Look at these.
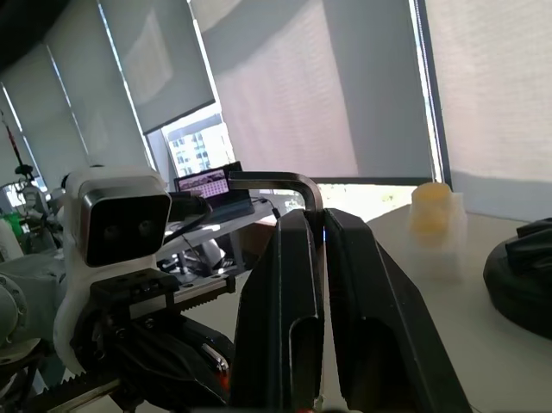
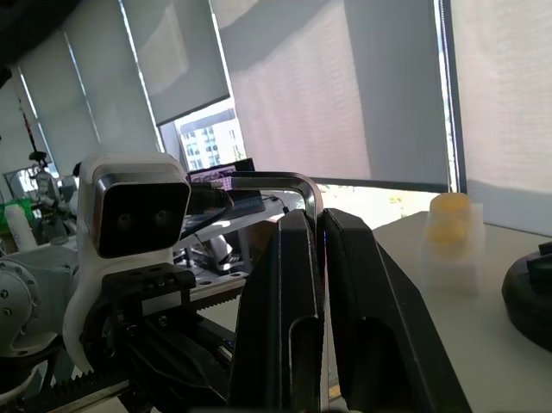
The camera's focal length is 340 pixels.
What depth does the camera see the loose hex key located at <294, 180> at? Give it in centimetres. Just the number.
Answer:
10.4
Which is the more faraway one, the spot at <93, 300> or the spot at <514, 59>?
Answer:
spot at <514, 59>
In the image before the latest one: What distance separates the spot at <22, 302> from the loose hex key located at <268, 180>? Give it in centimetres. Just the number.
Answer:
21.9
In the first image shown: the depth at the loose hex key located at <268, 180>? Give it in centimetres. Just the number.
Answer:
10.4
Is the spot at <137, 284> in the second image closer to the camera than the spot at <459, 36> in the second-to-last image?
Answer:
Yes.
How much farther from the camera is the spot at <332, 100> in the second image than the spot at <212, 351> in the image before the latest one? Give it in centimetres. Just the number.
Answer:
119.6
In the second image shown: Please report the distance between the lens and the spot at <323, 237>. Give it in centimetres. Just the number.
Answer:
9.1
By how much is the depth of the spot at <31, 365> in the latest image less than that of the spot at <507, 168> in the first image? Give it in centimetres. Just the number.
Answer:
52.6
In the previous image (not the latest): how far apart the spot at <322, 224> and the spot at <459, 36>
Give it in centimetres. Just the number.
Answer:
90.0
